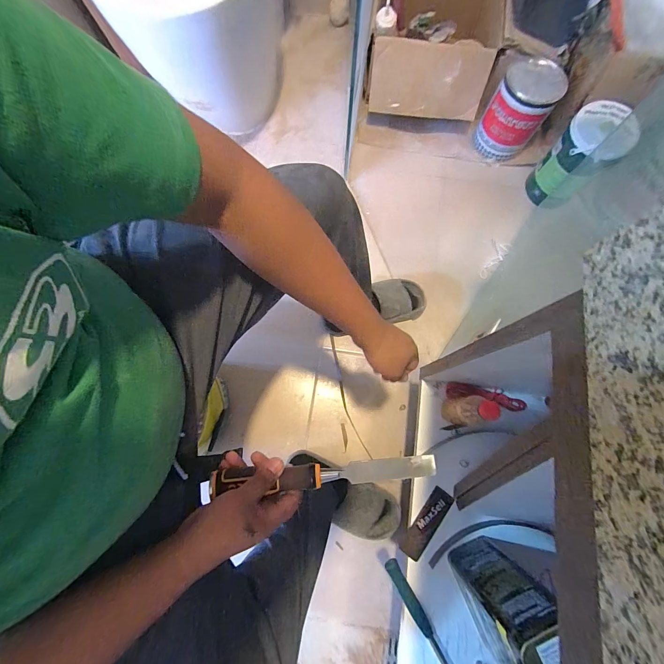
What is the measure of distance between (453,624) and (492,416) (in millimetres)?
427

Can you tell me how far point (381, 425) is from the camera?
811 mm

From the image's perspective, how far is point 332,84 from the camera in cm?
104.8

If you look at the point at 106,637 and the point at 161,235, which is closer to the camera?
the point at 106,637

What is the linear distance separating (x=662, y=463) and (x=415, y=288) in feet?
2.42

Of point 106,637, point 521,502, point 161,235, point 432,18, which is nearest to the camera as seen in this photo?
point 106,637

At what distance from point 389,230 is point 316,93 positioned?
1.762 feet

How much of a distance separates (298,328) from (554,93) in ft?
3.08

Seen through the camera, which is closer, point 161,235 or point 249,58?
point 161,235

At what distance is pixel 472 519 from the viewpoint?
0.62 metres

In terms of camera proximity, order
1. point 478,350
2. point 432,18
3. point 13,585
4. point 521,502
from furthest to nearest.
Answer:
1. point 432,18
2. point 521,502
3. point 478,350
4. point 13,585

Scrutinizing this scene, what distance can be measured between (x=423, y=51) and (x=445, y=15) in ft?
1.06

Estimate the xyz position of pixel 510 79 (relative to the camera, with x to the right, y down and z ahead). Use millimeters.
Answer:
(490, -692, 879)

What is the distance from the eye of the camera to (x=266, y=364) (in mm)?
850

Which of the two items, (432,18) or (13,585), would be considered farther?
(432,18)

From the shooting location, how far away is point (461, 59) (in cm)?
90.1

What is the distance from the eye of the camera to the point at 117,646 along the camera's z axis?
27.7 cm

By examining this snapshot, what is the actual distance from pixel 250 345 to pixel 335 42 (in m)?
1.05

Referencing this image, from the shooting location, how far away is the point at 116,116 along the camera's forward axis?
190 mm

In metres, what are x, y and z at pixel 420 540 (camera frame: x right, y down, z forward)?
(0.167, 0.393, 0.604)

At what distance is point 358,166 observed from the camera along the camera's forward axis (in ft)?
3.50

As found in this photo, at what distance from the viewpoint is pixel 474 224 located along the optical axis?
0.98m

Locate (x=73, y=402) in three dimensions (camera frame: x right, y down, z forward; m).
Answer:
(-0.171, 0.047, 0.212)
